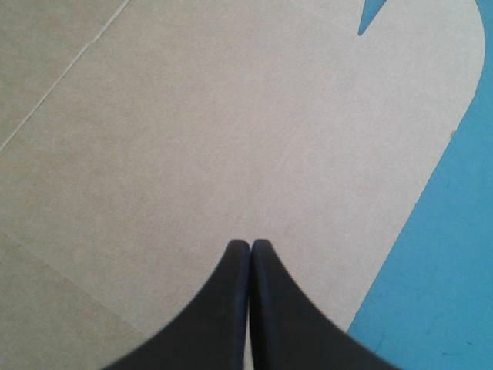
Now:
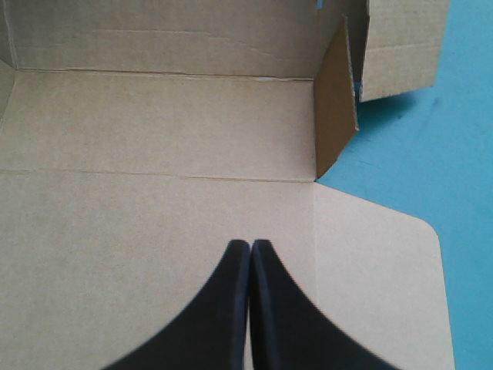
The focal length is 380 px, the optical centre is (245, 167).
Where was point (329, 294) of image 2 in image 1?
[343, 248]
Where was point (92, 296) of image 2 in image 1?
[91, 249]
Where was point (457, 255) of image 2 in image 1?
[484, 207]
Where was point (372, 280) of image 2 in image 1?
[390, 233]
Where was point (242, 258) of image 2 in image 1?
on the gripper
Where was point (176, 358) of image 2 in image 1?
on the gripper
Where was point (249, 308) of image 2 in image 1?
on the gripper
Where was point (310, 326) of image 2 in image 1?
on the gripper
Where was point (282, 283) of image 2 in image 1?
on the gripper
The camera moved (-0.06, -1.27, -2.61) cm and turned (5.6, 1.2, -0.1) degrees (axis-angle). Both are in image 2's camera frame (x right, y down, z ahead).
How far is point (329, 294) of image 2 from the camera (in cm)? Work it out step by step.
Match in image 1: (343, 248)
Lens distortion: small
Without the rotation = (343, 248) rotated by (-5.6, -1.2, 0.1) degrees = (337, 287)
Shift in x = 337 - 329 = 8 px, too small to triangulate
Depth: about 29.0 cm
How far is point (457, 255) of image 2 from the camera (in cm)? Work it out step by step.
Match in image 1: (484, 207)
Lens distortion: small
Without the rotation = (484, 207) rotated by (-5.6, -1.2, 0.1) degrees = (476, 245)
Shift in x = 476 - 457 = 19 px
Pixels from centre = 476 - 245 = 231 px
Depth = (focal length * move right - pixels from centre * move ahead) / shift = (380 * (-0.06) - 231 * (-2.61)) / 19 = (-22.8 - (-602.91)) / 19 = 580.11 / 19 = 30.5 cm
